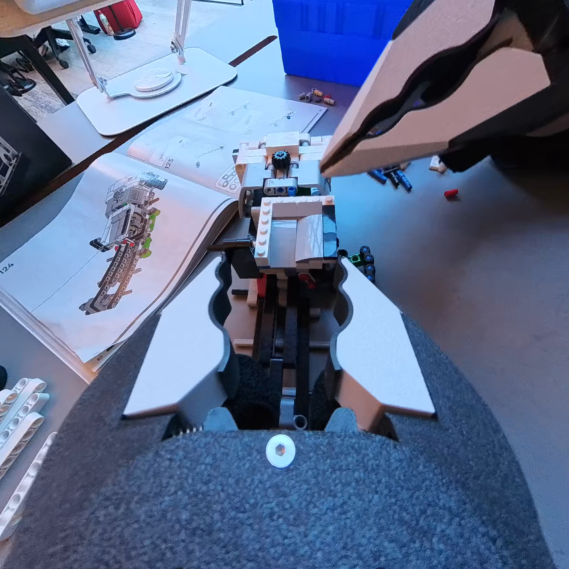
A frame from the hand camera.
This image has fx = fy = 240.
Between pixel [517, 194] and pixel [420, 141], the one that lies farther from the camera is pixel [517, 194].
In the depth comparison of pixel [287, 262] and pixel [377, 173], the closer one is pixel [287, 262].
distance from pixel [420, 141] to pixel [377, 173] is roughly 12.7 cm
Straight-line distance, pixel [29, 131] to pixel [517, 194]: 50.1 cm.
